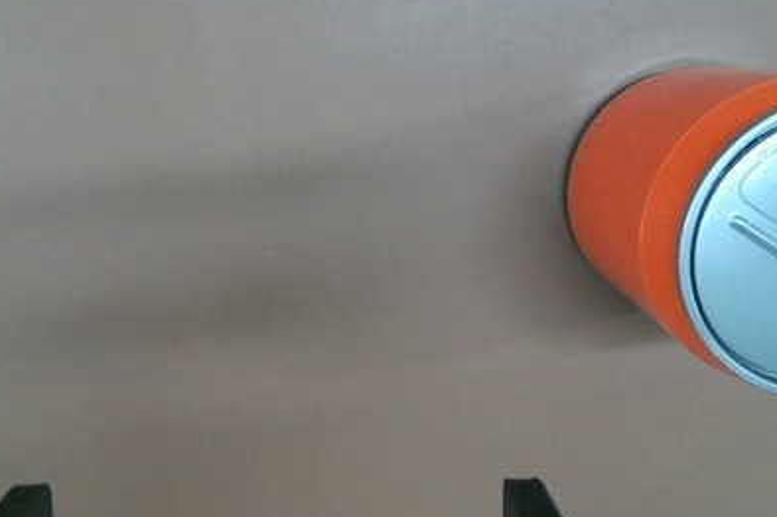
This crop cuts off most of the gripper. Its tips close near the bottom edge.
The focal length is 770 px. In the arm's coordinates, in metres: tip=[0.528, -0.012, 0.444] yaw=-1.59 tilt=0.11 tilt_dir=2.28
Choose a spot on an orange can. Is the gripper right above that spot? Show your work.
Orange can: at (770, 243)
Spot straight below the gripper: (358, 180)
Offset right in the image ≈ 0.220 m
Offset up in the image ≈ -0.004 m
Image right, in the arm's axes = (cos(yaw), sin(yaw)) = (cos(-1.59), sin(-1.59)) = (-0.019, -1.000)
Image up, in the arm's axes = (-sin(yaw), cos(yaw)) = (1.000, -0.019)
Move = offset right × image right + offset up × image up = 0.220 × (-0.019, -1.000) + (-0.004) × (1.000, -0.019) = (-0.008, -0.220) m
Goal = tip + move = (0.528, -0.012) + (-0.008, -0.220) = (0.520, -0.232) m
Length of the move = √((-0.008)² + (-0.220)²) = 0.220 m
Lined up (within 0.02 m)? 0.220 ≥ 0.02, so no
